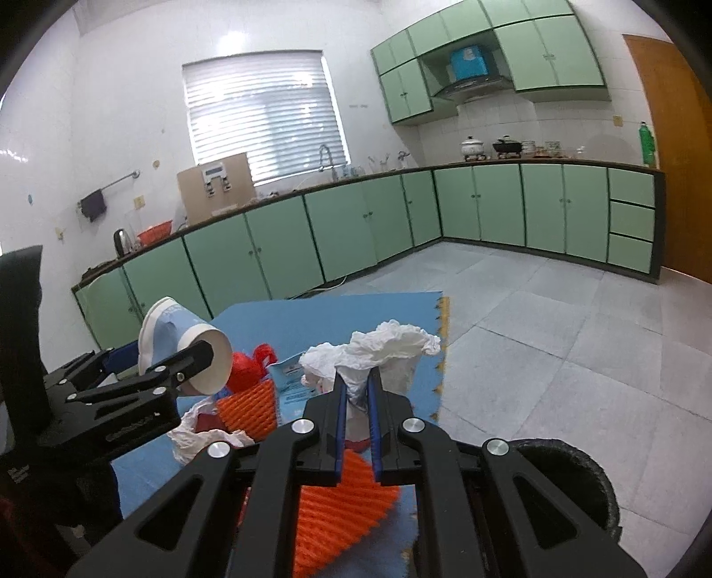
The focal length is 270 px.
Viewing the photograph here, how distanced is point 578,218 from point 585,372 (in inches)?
50.21

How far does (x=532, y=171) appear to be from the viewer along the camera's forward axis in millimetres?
1547

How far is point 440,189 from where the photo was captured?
7.813 feet

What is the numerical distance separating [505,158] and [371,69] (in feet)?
5.967

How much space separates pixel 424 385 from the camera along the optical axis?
28.9 cm

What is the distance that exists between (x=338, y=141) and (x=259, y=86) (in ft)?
3.170

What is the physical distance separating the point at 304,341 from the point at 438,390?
9.62 inches

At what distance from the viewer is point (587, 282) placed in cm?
127.9

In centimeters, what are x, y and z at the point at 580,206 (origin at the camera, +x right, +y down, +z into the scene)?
(155.4, -67.4, 132.8)

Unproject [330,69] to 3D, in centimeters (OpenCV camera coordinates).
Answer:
(-26.2, -239.1, 202.8)

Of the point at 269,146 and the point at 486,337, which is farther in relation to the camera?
the point at 269,146

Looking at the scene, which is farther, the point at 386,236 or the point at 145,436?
the point at 386,236

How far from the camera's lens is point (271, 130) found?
1.960 metres

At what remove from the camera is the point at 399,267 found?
2189 mm

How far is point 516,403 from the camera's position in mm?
762

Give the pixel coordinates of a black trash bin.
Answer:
(574, 476)

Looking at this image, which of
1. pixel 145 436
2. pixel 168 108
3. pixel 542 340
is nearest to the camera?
pixel 145 436

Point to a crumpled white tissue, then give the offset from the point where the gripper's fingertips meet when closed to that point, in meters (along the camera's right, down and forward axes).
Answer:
[387, 347], offset (0.013, -0.016, -0.003)

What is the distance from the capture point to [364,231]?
211.4 centimetres

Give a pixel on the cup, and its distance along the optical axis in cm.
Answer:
(177, 342), 14.8 cm
